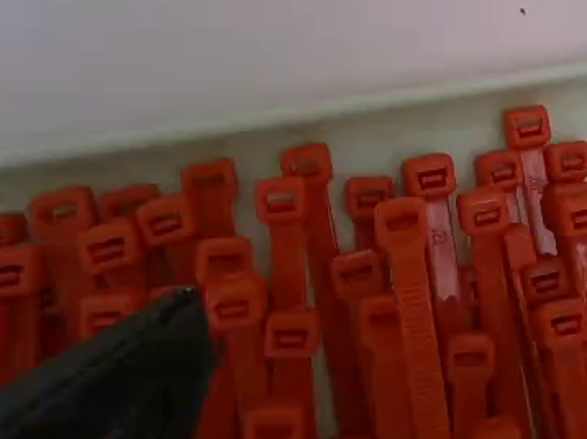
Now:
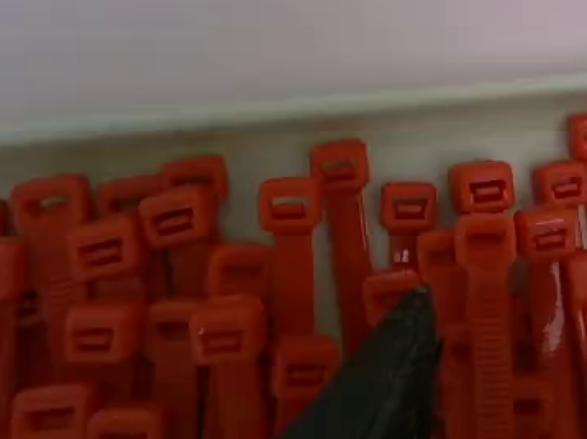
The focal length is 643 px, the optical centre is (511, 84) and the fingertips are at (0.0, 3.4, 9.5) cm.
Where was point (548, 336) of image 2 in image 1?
[493, 299]
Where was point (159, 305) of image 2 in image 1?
[159, 290]
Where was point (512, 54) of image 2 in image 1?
[454, 61]
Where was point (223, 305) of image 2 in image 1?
[231, 281]
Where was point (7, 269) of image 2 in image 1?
[29, 268]
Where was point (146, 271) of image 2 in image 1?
[145, 264]
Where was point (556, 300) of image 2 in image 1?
[499, 268]
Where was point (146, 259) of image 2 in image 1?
[144, 255]
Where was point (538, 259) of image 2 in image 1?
[478, 234]
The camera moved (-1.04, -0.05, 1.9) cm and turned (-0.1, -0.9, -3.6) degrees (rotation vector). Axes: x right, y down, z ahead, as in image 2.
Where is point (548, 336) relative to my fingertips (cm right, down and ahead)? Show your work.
Same point in image 1: (493, 299)
Lens distortion: small
Corrected for the turn = (493, 299) rotated by (0.1, 0.9, 3.6) degrees = (490, 296)
Parallax in x = 490 - 548 = -58 px
Pixels from centre = 490 - 511 = -21 px
Depth = (focal length · move right - pixels from centre · move ahead) / parallax = (643 · (-1.04) - (-21) · 1.9) / (-58) = (-668.72 - (-39.9)) / (-58) = -628.82 / (-58) = 10.8 cm
Right of the camera = (x - centre x) · depth / focal length = (548 - 511) · 10.8 / 643 = 0.6 cm
Down from the camera = (y - centre y) · depth / focal length = (336 - 84) · 10.8 / 643 = 4.2 cm
Offset = (right, down, depth) - fingertips = (0.6, 4.2, 10.8) - (0.0, 3.4, 9.5) = (0.6, 0.8, 1.3) cm
If I closed now, would that point be between the fingertips? maybe
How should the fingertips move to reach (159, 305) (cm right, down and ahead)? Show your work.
Same point in image 1: (159, 290)
Lens distortion: small
Corrected for the turn = (159, 290) rotated by (0.1, 0.9, 3.6) degrees = (160, 265)
Parallax in y = 265 - 305 = -40 px
Pixels from centre = 265 - 84 = 181 px
Depth = (focal length · move down - pixels from centre · move ahead) / parallax = (643 · (-0.05) - 181 · 1.9) / (-40) = (-32.15 - 343.9) / (-40) = -376.05 / (-40) = 9.4 cm
Right of the camera = (x - centre x) · depth / focal length = (159 - 511) · 9.4 / 643 = -5.1 cm
Down from the camera = (y - centre y) · depth / focal length = (305 - 84) · 9.4 / 643 = 3.2 cm
Offset = (right, down, depth) - fingertips = (-5.1, 3.2, 9.4) - (0.0, 3.4, 9.5) = (-5.1, -0.2, -0.1) cm
If I closed now, would that point be between the fingertips? no
